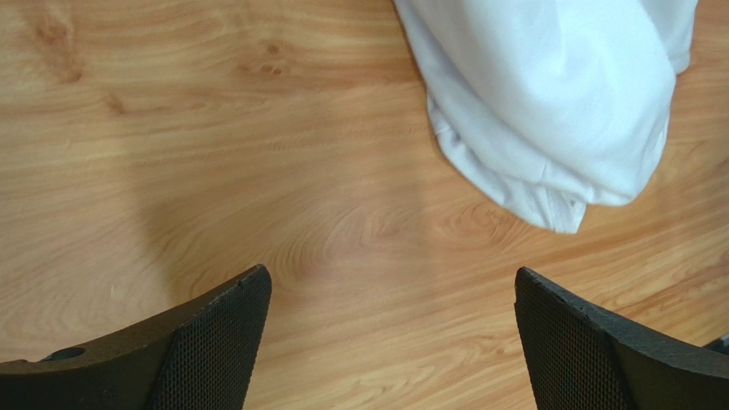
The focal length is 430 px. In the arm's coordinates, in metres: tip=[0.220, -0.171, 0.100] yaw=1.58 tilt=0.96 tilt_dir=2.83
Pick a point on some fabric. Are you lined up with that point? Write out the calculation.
Fabric: at (548, 71)
Spot straight below the gripper: (321, 260)
Error right in the image ≈ 0.097 m
Error up in the image ≈ 0.099 m
Image right, in the arm's axes = (cos(yaw), sin(yaw)) = (cos(1.58), sin(1.58)) = (-0.009, 1.000)
Image up, in the arm's axes = (-sin(yaw), cos(yaw)) = (-1.000, -0.009)
Move = error right × image right + error up × image up = 0.097 × (-0.009, 1.000) + 0.099 × (-1.000, -0.009) = (-0.100, 0.096) m
Target = tip + move = (0.220, -0.171) + (-0.100, 0.096) = (0.120, -0.075) m
Distance to move = √((-0.100)² + 0.096²) = 0.139 m
Lined up (within 0.02 m)? 0.139 ≥ 0.02, so no
